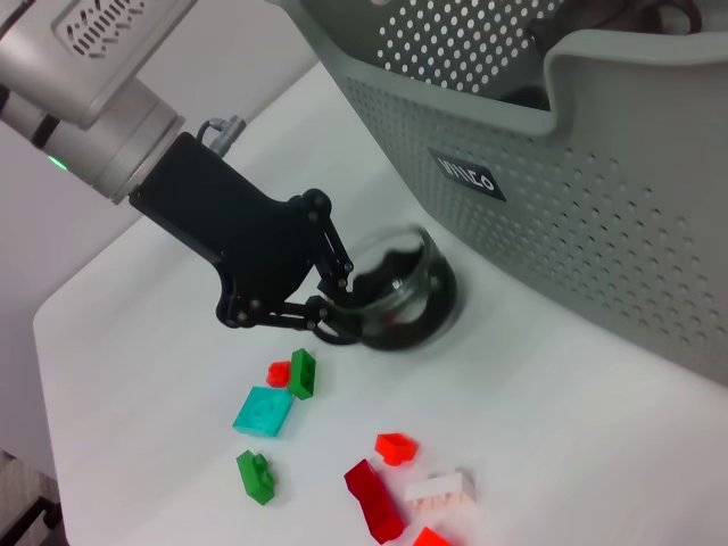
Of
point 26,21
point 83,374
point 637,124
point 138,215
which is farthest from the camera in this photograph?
point 138,215

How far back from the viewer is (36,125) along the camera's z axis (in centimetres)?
28.1

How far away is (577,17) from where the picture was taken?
0.479m

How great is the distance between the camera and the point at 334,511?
1.226 feet

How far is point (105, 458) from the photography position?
0.524m

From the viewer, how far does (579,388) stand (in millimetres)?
341

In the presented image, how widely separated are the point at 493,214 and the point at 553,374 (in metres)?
0.088

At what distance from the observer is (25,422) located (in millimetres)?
840

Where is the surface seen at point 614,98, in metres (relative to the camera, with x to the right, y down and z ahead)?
(0.069, -0.051, 0.198)

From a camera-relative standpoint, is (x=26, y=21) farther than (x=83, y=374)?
No

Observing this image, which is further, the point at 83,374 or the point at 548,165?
the point at 83,374

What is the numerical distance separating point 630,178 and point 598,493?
5.84 inches

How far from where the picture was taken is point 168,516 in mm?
443

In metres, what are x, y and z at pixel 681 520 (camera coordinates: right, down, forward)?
(0.124, 0.097, 0.277)

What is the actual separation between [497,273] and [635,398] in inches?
4.95

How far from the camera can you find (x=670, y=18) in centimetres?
47.8

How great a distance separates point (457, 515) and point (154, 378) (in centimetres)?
31.7

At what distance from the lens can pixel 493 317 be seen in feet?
1.320

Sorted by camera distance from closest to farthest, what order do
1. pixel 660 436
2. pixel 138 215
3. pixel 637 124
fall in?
1. pixel 637 124
2. pixel 660 436
3. pixel 138 215

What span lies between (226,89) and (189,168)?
1.695ft

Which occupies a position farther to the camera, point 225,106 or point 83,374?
point 225,106

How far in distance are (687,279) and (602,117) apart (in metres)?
0.077

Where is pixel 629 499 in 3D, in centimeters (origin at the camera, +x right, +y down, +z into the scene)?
(10.9, 9.4, 29.4)
